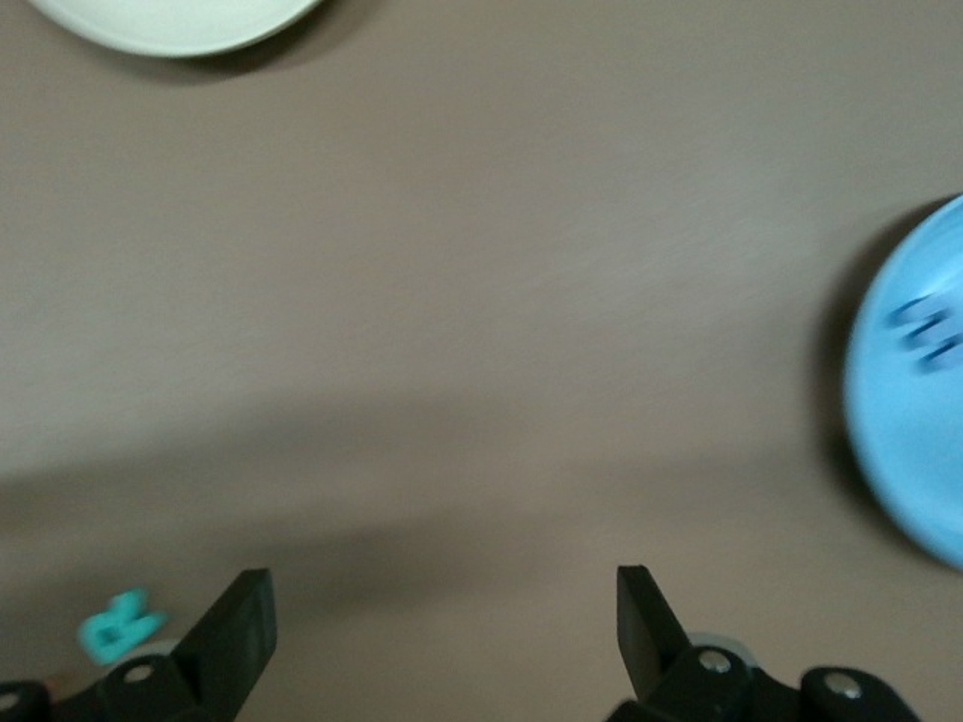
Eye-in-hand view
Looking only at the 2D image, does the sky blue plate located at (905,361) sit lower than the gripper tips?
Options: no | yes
no
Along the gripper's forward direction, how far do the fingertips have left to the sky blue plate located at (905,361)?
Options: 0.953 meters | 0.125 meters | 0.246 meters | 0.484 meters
0.125 meters
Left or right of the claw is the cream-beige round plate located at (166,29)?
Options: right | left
left
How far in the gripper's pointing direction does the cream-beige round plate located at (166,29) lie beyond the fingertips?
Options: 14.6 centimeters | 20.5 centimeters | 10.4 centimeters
14.6 centimeters
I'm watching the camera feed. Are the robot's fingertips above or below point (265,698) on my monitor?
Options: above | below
above
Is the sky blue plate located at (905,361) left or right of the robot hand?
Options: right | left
right
